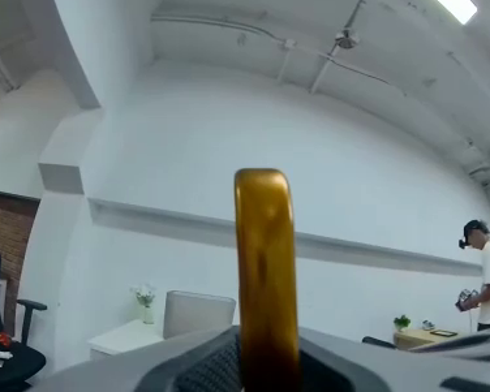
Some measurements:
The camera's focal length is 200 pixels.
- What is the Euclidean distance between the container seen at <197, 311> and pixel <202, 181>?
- 0.83 m
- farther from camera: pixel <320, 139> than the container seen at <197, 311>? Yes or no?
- yes
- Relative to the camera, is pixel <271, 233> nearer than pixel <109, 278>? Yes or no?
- yes
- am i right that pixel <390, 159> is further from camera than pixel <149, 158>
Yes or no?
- yes
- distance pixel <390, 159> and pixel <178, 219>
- 2.17 m
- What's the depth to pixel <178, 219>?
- 1.35 m
